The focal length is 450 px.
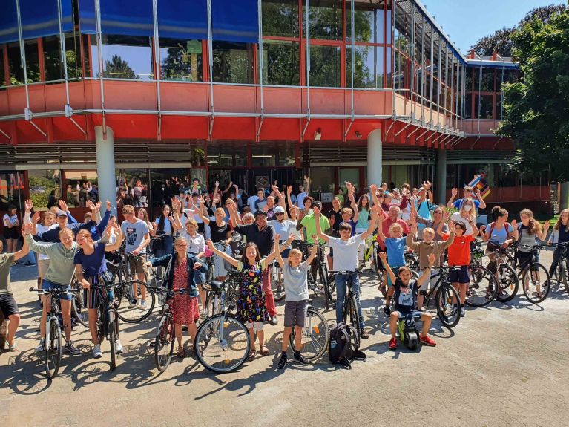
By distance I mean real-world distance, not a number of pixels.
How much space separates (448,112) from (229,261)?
75.3 feet

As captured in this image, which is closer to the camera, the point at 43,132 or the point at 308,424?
the point at 308,424

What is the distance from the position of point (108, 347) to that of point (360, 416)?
4156 millimetres

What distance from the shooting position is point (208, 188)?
65.8 ft

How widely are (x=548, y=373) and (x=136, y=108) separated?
13.7 m

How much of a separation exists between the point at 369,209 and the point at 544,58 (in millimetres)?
13486

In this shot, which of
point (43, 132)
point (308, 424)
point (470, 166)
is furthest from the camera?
point (470, 166)

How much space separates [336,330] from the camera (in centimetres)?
641

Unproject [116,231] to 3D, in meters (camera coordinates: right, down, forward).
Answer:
(-2.79, 0.30, 7.51)

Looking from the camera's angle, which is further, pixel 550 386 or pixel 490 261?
pixel 490 261

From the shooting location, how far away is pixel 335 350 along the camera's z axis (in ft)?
21.0

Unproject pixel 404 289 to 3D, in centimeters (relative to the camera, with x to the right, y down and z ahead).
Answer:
(186, 117, 696)

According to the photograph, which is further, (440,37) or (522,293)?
(440,37)

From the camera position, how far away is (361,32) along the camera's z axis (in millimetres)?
17844

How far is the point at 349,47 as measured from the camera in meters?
17.5

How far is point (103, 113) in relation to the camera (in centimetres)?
1442

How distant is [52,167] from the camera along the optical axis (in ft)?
59.5

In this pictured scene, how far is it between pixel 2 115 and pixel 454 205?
1553cm

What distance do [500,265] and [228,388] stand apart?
6.44 metres

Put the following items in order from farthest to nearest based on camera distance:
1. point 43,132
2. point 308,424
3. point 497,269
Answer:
point 43,132 → point 497,269 → point 308,424

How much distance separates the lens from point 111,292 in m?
6.64

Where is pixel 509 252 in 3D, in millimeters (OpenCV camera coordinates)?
(5133, 881, 10289)

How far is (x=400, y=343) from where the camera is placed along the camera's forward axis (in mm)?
7125
